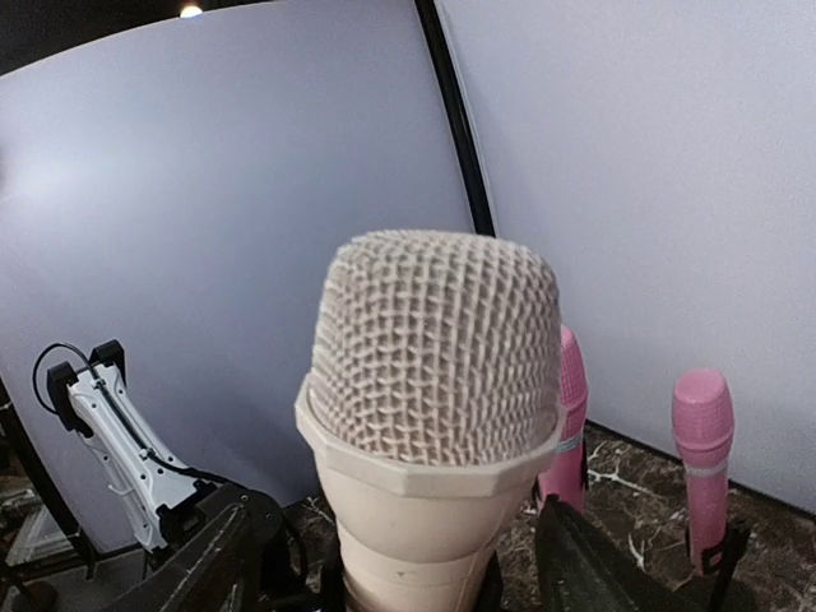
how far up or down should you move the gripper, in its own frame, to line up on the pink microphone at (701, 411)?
6.2 cm down
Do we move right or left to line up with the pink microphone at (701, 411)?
right
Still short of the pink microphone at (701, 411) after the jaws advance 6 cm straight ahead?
yes
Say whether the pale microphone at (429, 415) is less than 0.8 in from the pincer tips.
no
